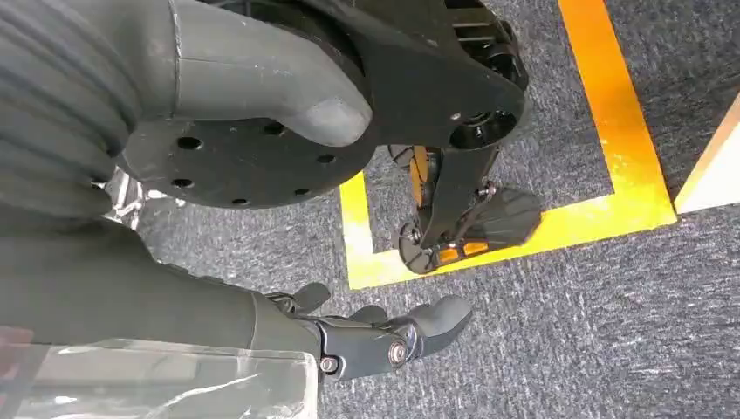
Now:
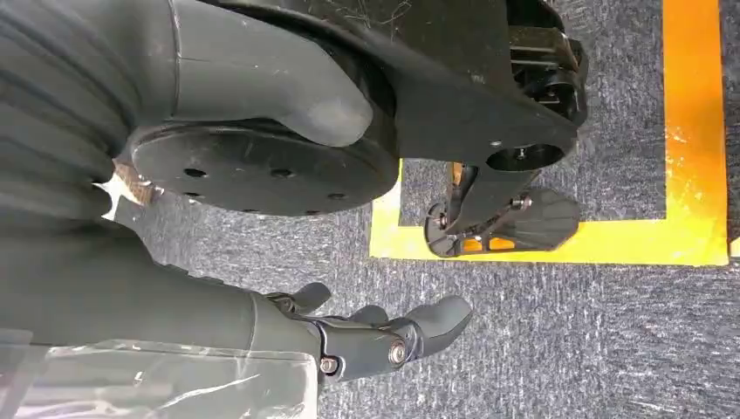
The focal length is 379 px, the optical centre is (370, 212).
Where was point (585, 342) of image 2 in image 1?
[575, 324]
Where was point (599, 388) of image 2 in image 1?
[599, 366]
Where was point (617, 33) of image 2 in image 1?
[532, 45]
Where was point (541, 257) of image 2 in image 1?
[514, 252]
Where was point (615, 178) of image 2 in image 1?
[562, 166]
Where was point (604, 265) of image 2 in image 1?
[573, 247]
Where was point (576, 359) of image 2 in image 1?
[570, 343]
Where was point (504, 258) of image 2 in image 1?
[481, 261]
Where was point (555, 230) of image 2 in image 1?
[521, 225]
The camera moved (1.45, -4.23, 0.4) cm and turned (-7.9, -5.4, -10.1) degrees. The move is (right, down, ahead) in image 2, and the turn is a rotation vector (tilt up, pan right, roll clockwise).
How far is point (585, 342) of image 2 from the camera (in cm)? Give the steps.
In image 1: (575, 324)
Lens distortion: small
Without the rotation = (575, 324) rotated by (7.9, 5.4, 10.1) degrees = (595, 311)
Shift in y = 311 − 342 = -31 px
Pixels from centre = 311 − 212 = 99 px
Depth = (focal length × move down − pixels from centre × move ahead) ÷ shift = (379 × (-4.23) − 99 × 0.4) ÷ (-31) = (-1603.17 − 39.6) ÷ (-31) = -1642.77 ÷ (-31) = 53.0 cm
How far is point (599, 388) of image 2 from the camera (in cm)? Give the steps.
In image 1: (599, 366)
Lens distortion: small
Without the rotation = (599, 366) rotated by (7.9, 5.4, 10.1) degrees = (610, 356)
Shift in y = 356 − 388 = -32 px
Pixels from centre = 356 − 212 = 144 px
Depth = (focal length × move down − pixels from centre × move ahead) ÷ shift = (379 × (-4.23) − 144 × 0.4) ÷ (-32) = (-1603.17 − 57.6) ÷ (-32) = -1660.77 ÷ (-32) = 51.9 cm
